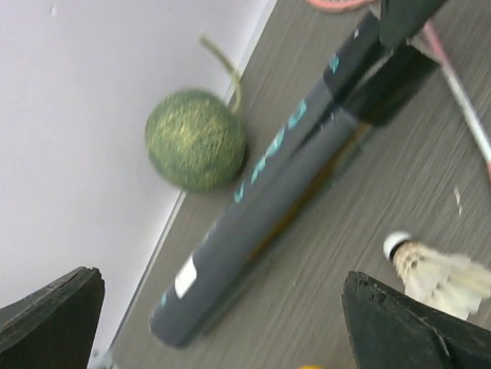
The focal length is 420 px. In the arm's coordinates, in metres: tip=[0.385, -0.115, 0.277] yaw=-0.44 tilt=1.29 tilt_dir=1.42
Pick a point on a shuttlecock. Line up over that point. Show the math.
Shuttlecock: at (449, 282)
Spot straight below the gripper: (454, 319)
Gap right in the picture ≈ 0.014 m
Gap up in the picture ≈ 0.022 m
Picture right, in the arm's axes = (cos(yaw), sin(yaw)) = (cos(-0.44), sin(-0.44)) = (0.905, -0.426)
Picture up, in the arm's axes = (-sin(yaw), cos(yaw)) = (0.426, 0.905)
Move = gap right · picture right + gap up · picture up = 0.014 · (0.905, -0.426) + 0.022 · (0.426, 0.905) = (0.022, 0.014) m
New position = tip + move = (0.385, -0.115) + (0.022, 0.014) = (0.407, -0.101) m
Distance to move = √(0.022² + 0.014²) = 0.026 m
Already lined up (within 0.02 m)? 0.026 ≥ 0.02, so no
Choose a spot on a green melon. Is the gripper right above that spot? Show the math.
Green melon: at (195, 137)
Spot straight below the gripper: (454, 319)
Gap right in the picture ≈ -0.194 m
Gap up in the picture ≈ 0.195 m
Picture right, in the arm's axes = (cos(yaw), sin(yaw)) = (cos(-0.44), sin(-0.44)) = (0.905, -0.426)
Picture up, in the arm's axes = (-sin(yaw), cos(yaw)) = (0.426, 0.905)
Move = gap right · picture right + gap up · picture up = -0.194 · (0.905, -0.426) + 0.195 · (0.426, 0.905) = (-0.092, 0.259) m
New position = tip + move = (0.385, -0.115) + (-0.092, 0.259) = (0.293, 0.144) m
Distance to move = √((-0.092)² + 0.259²) = 0.275 m
Lined up (within 0.02 m)? 0.275 ≥ 0.02, so no
